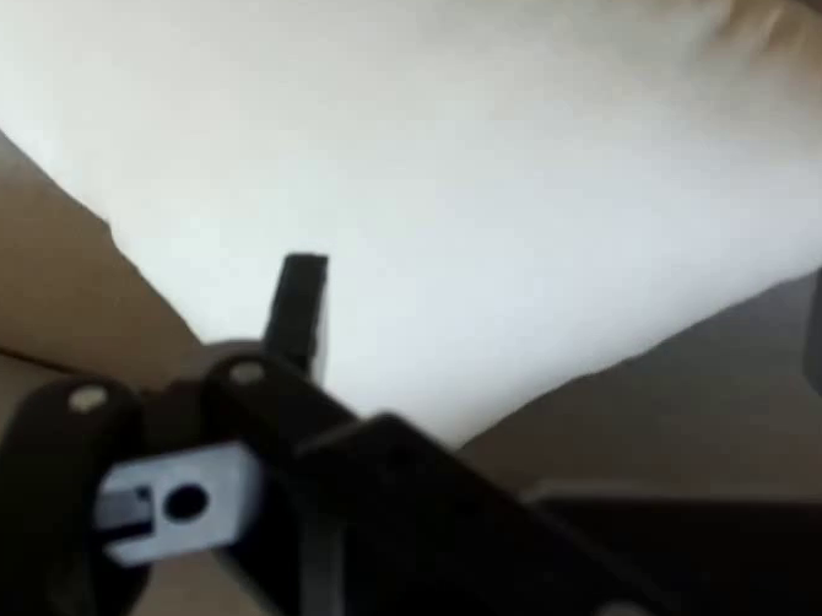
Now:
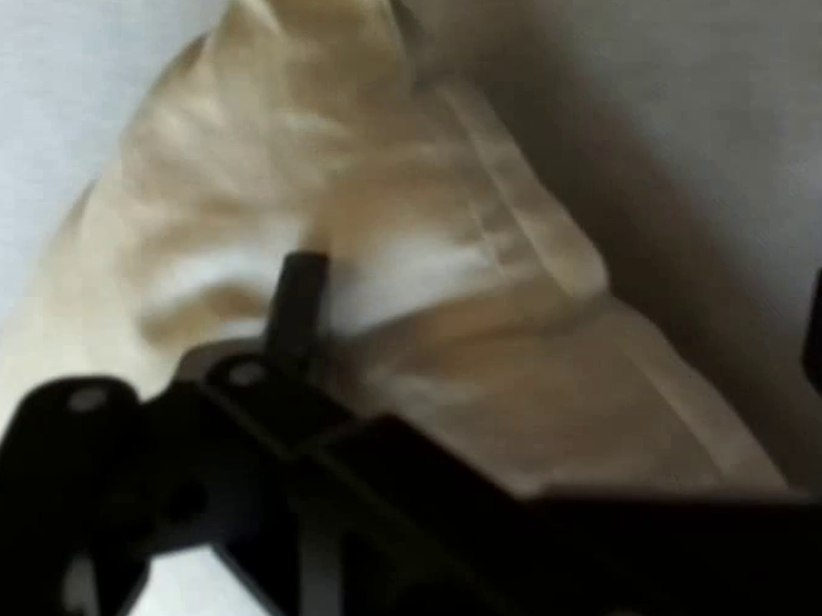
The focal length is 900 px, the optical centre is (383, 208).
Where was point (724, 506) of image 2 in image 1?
on the gripper
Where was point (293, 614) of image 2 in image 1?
on the gripper
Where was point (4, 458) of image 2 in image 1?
on the gripper
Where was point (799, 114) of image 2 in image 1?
out of view
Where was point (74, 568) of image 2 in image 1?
on the gripper
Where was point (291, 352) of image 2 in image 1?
on the gripper
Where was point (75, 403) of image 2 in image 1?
on the gripper
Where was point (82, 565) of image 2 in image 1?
on the gripper
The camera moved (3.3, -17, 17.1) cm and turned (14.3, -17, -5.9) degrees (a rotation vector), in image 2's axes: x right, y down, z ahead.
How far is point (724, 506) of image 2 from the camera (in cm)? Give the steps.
Same point in image 1: it moves with the camera, so can't triangulate
Depth ~ 9.5 cm
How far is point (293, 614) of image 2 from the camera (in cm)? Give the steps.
Same point in image 1: it moves with the camera, so can't triangulate
Depth ~ 10.3 cm
